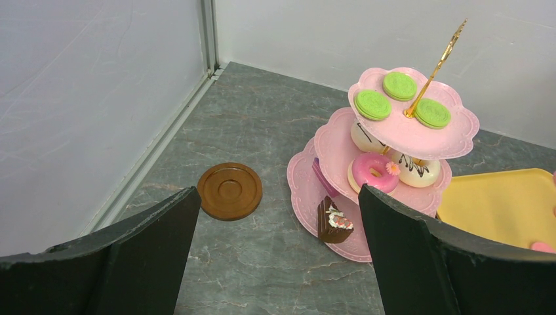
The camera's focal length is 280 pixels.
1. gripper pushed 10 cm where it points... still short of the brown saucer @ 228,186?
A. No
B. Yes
B. Yes
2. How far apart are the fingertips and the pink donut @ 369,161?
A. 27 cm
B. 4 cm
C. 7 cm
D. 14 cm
A. 27 cm
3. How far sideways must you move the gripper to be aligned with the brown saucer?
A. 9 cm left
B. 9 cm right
A. 9 cm left
